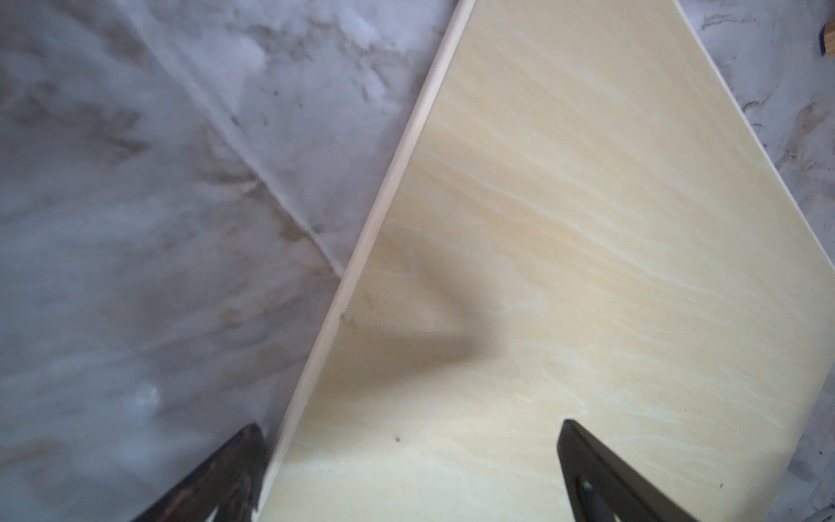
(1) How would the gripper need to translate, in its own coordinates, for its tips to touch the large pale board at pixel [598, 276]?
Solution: 9.0 cm right, 2.2 cm up and 6.3 cm forward from the fingertips.
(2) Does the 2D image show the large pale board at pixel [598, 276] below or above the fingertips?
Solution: In the 2D image, the large pale board at pixel [598, 276] is above the fingertips.
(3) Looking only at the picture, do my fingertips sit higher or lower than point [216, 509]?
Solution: In the picture, the fingertips appear higher than point [216, 509].
